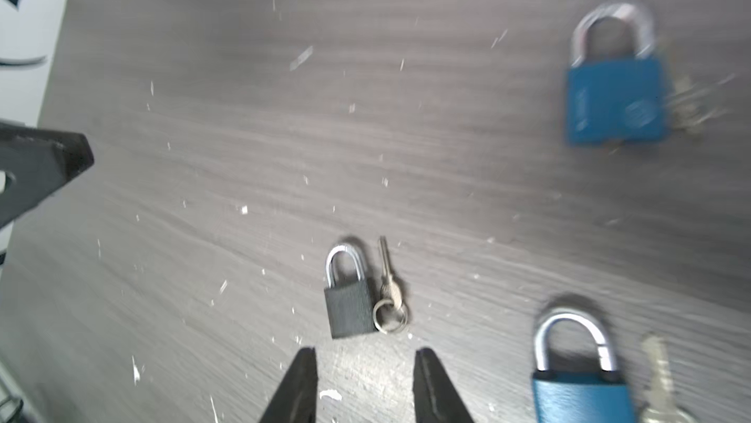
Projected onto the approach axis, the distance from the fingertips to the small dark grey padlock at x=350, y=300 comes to 93 millimetres.
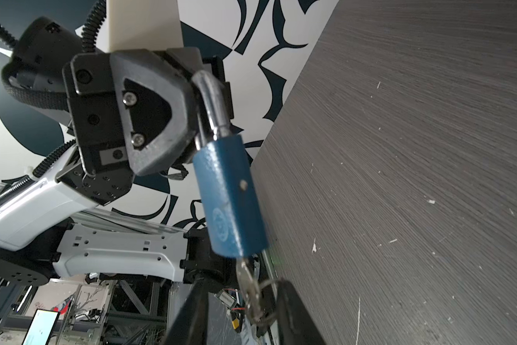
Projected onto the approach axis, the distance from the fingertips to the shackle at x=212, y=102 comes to 22 millimetres.
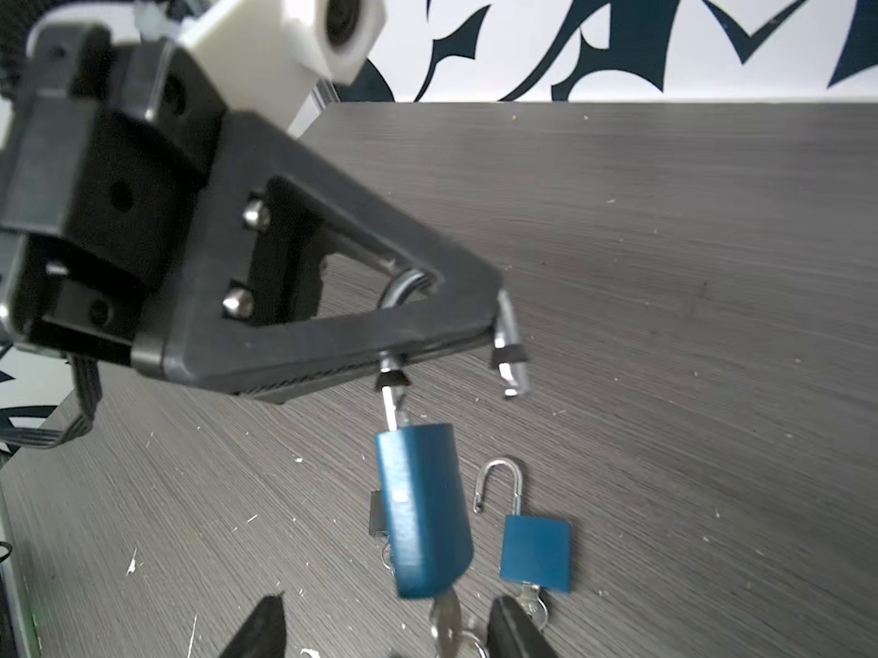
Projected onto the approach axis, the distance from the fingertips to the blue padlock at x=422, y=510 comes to 9 millimetres.
